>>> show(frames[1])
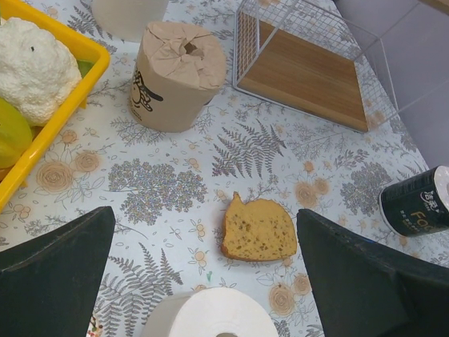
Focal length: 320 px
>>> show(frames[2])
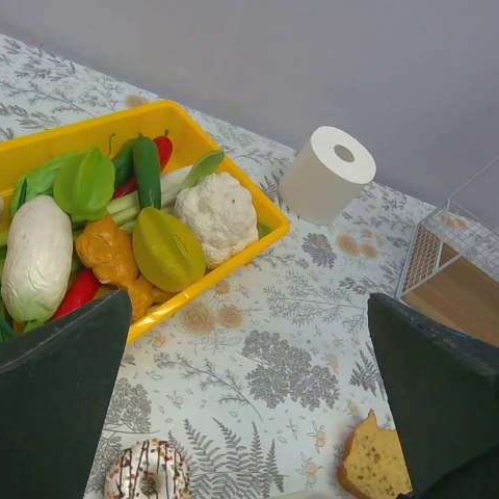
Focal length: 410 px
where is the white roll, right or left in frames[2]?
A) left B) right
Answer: B
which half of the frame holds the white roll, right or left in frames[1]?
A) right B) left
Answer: B
